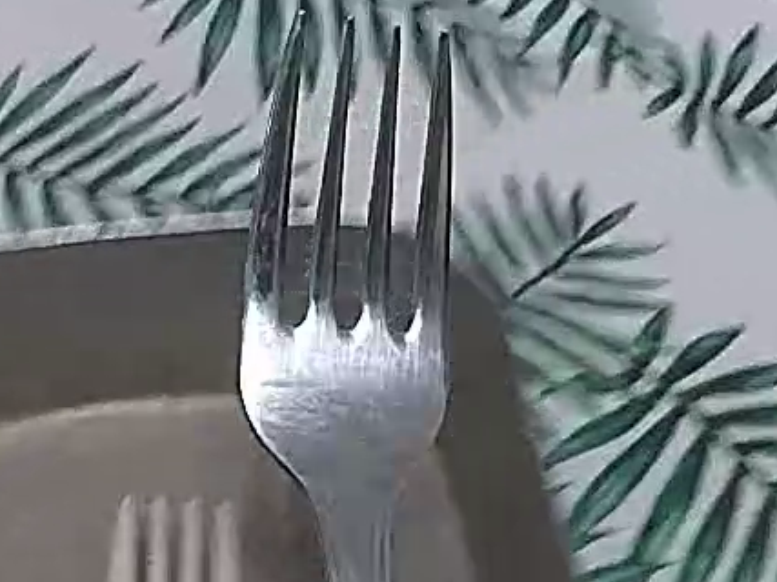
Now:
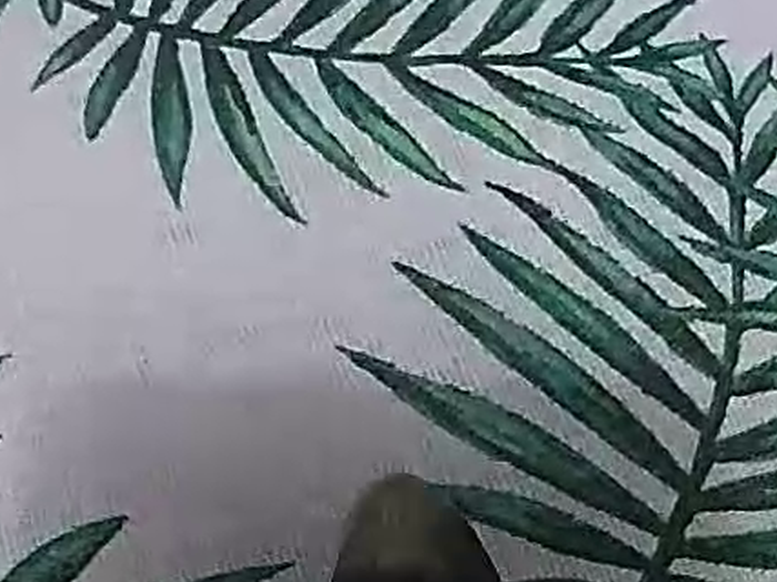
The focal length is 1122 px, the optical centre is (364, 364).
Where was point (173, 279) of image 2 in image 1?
[741, 227]
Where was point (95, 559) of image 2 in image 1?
[728, 345]
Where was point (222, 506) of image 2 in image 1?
out of view
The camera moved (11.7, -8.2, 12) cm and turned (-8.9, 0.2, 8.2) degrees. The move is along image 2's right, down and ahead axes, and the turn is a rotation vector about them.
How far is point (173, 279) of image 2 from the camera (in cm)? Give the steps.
Match in image 1: (741, 227)
Lens distortion: too large to triangulate
Depth by eye ≈ 15.6 cm
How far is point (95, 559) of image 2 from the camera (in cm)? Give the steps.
Match in image 1: (728, 345)
Lens distortion: too large to triangulate
Depth by eye ≈ 13.7 cm
